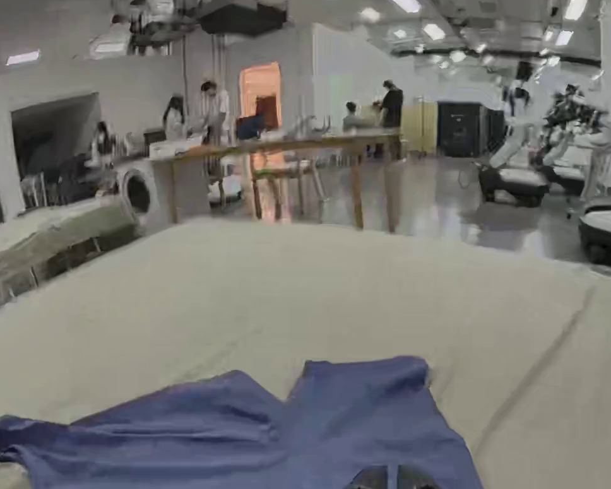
Compute the norm of the vector from point [565, 353] to point [371, 341]. Answer in cm. No need to be exact. Spell it out. Thirty-one centimetres.
Compute the norm of the vector from point [338, 335] to point [279, 403]. Answer in cm. No need to be exact. Spell it out. Seventeen centimetres.
Compute the norm of the vector from point [118, 363] to point [453, 383]. Answer in cm. No need to be exact. Spell it out. Fifty-five centimetres.
Out of point [453, 383] and point [338, 335], which is closer in? Point [453, 383].
If I'm looking through this camera, how far away is point [108, 117]? Answer in cm. No need to be exact. Spell it out. Six hundred forty-three centimetres.
What distance is point [279, 403] from the camera at? Answer in cm. No need to be exact. Spell it out. Forty-two centimetres.
